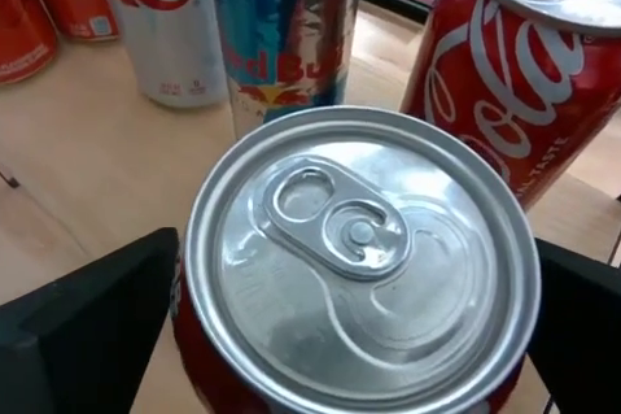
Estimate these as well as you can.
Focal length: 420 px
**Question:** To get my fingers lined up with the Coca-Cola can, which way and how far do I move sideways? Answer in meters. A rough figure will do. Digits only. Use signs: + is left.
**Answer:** -0.05

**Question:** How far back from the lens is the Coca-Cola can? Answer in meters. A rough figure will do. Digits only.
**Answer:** 0.11

